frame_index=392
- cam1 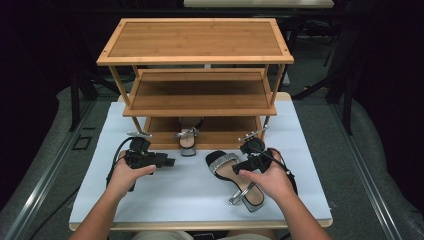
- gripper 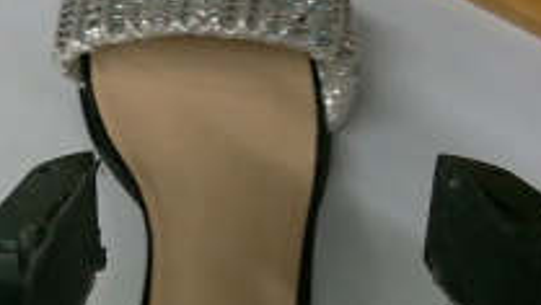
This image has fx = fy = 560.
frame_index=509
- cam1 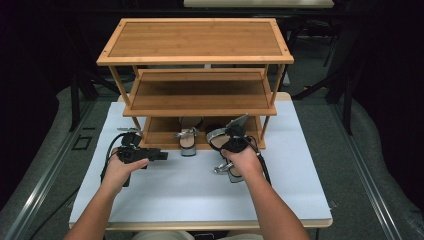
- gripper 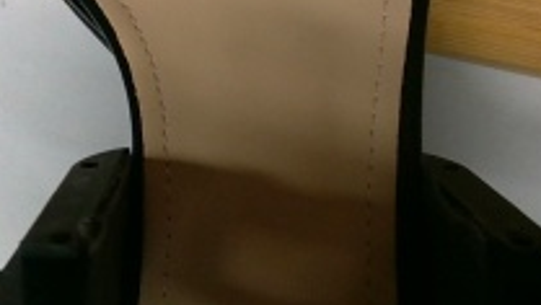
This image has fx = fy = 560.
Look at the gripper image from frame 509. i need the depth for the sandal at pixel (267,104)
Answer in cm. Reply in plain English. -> The depth is 8.0 centimetres.
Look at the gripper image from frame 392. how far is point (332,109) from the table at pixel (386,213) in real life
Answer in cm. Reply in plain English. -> Estimated: 4.2 centimetres.
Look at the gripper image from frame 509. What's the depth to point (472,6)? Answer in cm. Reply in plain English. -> The depth is 12.4 centimetres.
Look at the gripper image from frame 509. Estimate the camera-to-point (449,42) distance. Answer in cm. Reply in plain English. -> Looks like 12.8 centimetres.
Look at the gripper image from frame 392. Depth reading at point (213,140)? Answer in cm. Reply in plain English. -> About 18.4 centimetres from the camera.
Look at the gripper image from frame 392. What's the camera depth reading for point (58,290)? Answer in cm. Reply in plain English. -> About 7.6 centimetres.
